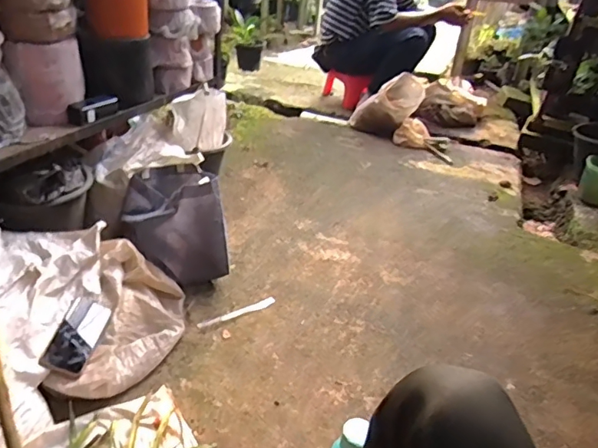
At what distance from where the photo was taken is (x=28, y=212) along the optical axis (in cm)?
118.9

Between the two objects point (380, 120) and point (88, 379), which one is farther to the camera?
point (380, 120)

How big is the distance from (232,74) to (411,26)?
104.3 cm

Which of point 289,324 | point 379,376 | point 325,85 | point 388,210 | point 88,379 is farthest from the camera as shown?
point 325,85

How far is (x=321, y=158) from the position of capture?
2.055 m

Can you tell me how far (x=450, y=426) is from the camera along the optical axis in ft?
1.259

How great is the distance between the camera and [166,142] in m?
1.456

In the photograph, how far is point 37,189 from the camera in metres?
1.116

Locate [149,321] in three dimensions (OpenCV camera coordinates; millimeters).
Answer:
(-320, 209, 1061)

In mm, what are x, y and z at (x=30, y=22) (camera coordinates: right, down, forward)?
(-607, -453, 1135)

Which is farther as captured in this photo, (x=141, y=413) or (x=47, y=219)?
(x=47, y=219)

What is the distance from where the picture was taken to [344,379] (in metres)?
1.051

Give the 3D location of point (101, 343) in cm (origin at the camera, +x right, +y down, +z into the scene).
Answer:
(-38.1, 23.1, 95.8)

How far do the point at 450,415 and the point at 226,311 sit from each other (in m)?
0.861

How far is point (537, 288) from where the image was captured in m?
1.391

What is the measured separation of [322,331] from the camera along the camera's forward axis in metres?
1.176

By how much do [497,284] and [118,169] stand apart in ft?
3.523

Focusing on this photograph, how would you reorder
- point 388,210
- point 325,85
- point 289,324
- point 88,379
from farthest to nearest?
point 325,85 > point 388,210 > point 289,324 > point 88,379

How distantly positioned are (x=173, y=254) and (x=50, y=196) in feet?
1.000

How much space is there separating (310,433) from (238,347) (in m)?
0.261

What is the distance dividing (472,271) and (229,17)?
1.480 metres

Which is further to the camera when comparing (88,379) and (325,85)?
(325,85)

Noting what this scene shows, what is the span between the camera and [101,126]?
1.312 meters
